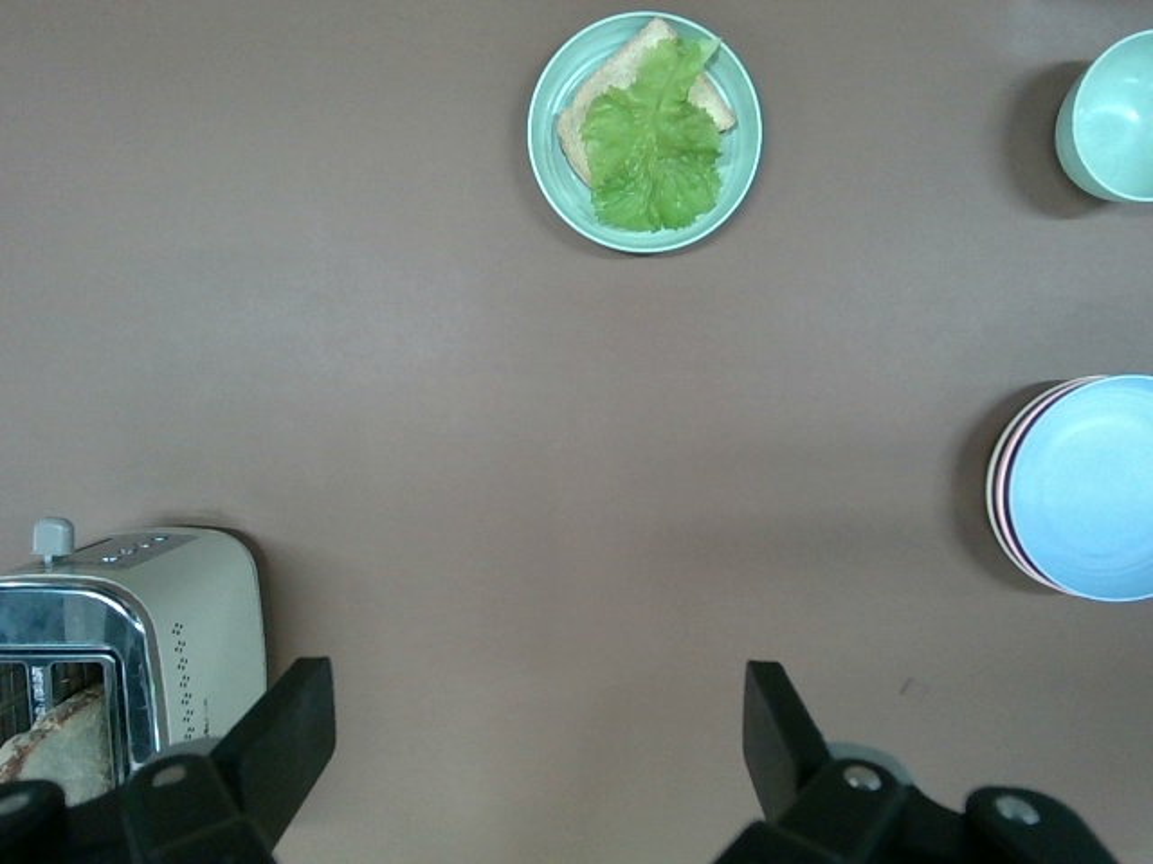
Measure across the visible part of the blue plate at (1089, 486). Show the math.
Actual span ≈ 18.5 cm
Edges: (1080, 387), (1080, 594)
Span in pixels = 594 − 387 = 207 px
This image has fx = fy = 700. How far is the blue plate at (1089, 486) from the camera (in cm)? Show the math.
Distance = focal length × actual span / span in pixels = 700 × 18.5 / 207 = 62.6 cm
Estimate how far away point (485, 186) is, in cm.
61.6
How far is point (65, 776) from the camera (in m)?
0.452
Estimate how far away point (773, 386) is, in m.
0.636
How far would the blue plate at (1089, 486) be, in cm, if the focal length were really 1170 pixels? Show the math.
Distance = focal length × actual span / span in pixels = 1170 × 18.5 / 207 = 104.6 cm
